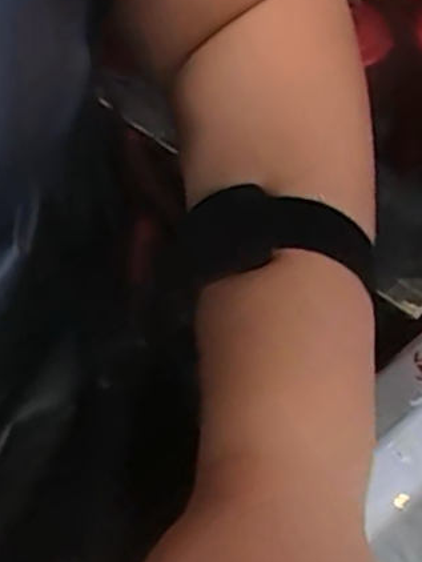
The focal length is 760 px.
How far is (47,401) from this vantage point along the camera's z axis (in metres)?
0.308

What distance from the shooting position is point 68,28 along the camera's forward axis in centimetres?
24.5

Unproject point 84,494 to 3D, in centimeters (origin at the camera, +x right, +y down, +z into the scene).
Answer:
(-5.1, 8.7, 31.2)

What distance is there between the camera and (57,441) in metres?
0.311

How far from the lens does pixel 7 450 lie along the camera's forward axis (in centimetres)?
30.6

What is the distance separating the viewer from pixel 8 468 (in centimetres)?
30.5

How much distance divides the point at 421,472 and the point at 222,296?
0.300 feet

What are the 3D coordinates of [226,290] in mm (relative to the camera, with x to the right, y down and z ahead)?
(5, 3, 245)

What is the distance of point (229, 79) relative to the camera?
29.0 cm

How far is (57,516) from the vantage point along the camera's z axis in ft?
1.013

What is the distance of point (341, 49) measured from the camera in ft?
0.988

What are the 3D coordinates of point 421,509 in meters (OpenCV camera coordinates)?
(0.071, 0.077, 0.253)

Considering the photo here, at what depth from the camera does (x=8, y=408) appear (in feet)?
1.000
